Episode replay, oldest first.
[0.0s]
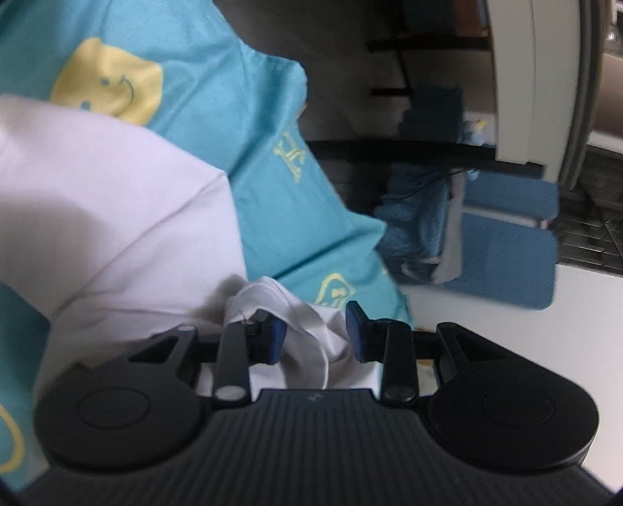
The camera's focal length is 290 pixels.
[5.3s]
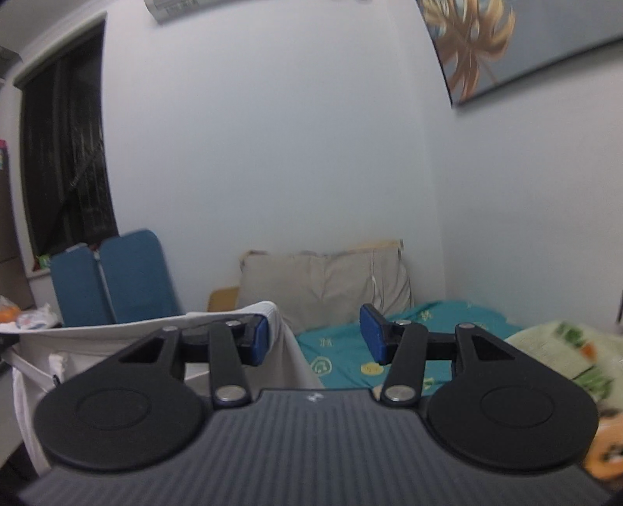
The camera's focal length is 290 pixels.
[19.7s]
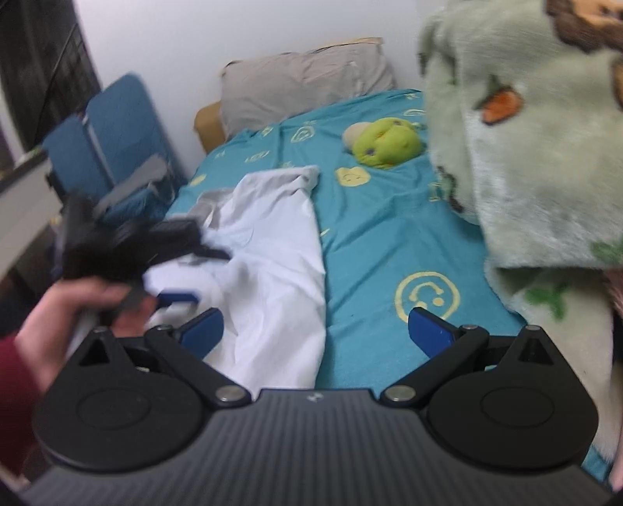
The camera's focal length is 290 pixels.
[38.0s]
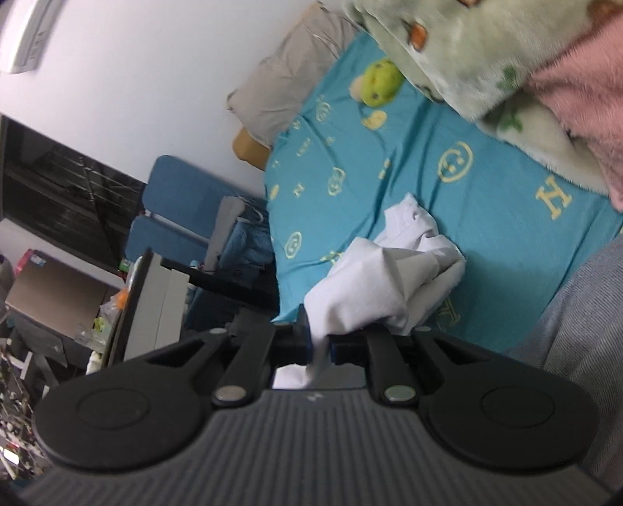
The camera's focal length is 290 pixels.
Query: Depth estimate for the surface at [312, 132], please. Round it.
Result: 40 inches
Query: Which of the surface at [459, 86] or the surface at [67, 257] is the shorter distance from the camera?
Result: the surface at [459, 86]
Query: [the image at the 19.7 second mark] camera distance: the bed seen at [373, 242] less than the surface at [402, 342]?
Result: nope
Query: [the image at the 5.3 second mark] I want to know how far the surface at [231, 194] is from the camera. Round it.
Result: 51 inches
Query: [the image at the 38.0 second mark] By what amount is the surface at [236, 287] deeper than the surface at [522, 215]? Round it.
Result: 37 inches
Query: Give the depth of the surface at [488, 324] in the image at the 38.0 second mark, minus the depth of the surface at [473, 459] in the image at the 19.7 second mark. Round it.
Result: 10 inches
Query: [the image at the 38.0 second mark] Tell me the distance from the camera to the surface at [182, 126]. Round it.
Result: 55 inches
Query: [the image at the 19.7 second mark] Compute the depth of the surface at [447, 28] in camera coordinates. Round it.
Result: 10 inches
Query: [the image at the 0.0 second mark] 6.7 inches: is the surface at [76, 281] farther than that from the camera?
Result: nope
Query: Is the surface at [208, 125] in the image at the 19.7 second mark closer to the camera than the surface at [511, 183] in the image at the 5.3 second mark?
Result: nope
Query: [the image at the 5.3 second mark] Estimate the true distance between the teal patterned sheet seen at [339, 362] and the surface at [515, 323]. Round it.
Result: 26 inches
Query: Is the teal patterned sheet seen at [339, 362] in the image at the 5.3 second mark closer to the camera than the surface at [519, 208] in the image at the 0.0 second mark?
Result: yep
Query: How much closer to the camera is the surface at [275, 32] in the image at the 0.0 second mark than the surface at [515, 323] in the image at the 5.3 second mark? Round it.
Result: 5 inches
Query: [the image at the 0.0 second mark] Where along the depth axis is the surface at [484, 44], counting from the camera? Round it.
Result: 37 inches
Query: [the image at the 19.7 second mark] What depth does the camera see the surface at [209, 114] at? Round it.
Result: 45 inches
